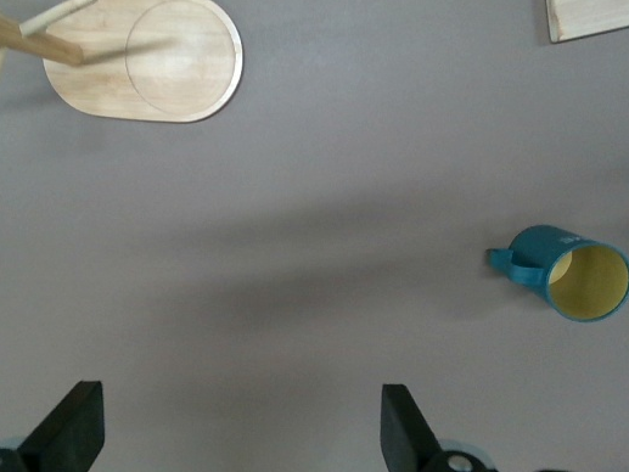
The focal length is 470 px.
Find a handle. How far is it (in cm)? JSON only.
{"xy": [501, 258], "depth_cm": 51.2}
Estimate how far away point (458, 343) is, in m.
0.56
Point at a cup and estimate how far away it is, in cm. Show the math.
Position in the image: (577, 273)
Opposite edges: (542, 297), (582, 237)
Size in pixels = sqrt((582 - 542)^2 + (297 - 237)^2) = 72 px
Physical size ≈ 7.1 cm
Depth = focal length * physical size / size in pixels = 470 * 7.1 / 72 = 46.3 cm
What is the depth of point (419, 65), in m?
0.51
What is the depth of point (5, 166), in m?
0.54
